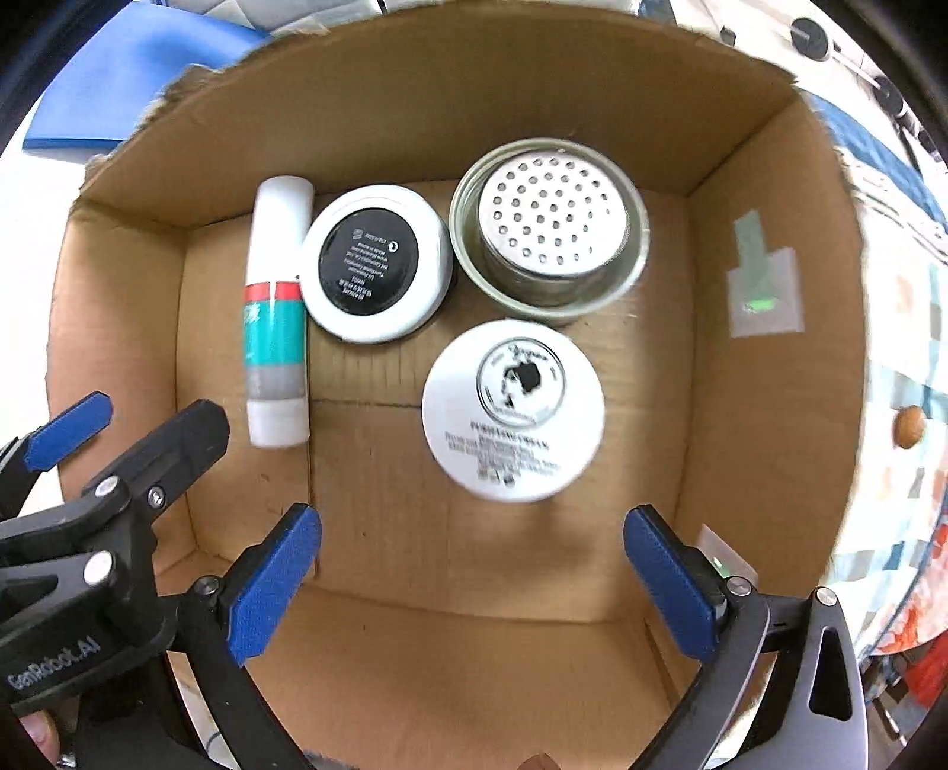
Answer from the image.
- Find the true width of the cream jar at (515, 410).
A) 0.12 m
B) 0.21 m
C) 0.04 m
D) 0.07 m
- D
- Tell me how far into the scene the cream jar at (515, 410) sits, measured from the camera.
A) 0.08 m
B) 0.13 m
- B
